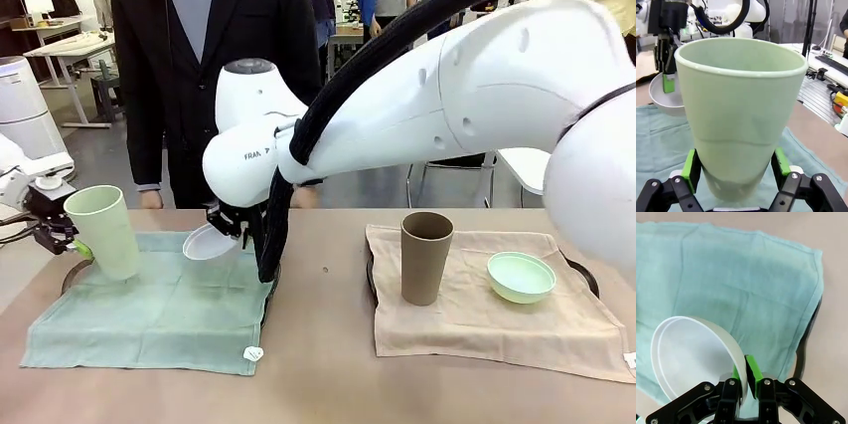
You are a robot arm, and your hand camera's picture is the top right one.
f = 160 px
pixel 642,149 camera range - 26.8cm
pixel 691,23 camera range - 211.5cm
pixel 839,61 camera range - 108.8cm
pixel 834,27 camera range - 244.2cm
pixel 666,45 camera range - 26.8cm
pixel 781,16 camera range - 344.4cm
